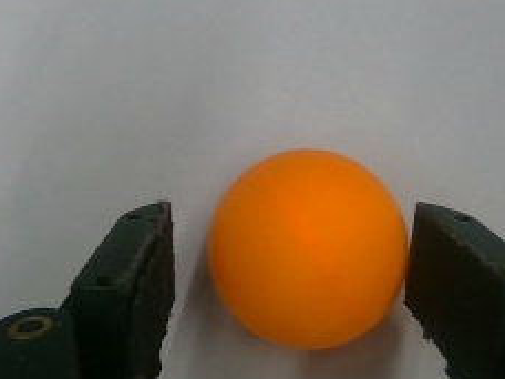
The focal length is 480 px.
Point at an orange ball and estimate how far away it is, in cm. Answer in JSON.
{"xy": [306, 240], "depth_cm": 8.6}
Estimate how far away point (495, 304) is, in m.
0.070
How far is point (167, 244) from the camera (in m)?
0.091
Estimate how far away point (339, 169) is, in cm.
8.6
